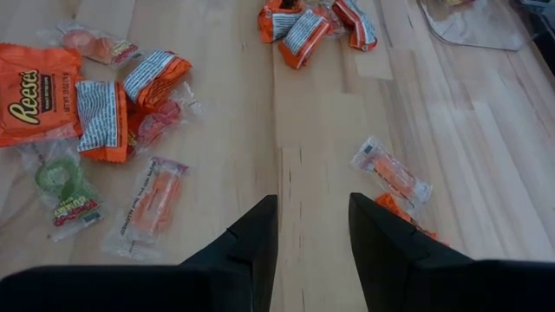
- In this picture, how far from the camera is the orange packet at x=39, y=72? Answer in metres. No need to be exact. Return JSON.
- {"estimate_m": 0.21}
- Relative to the gripper, is the orange packet at x=39, y=72 on the left? Return JSON.
- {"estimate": true}
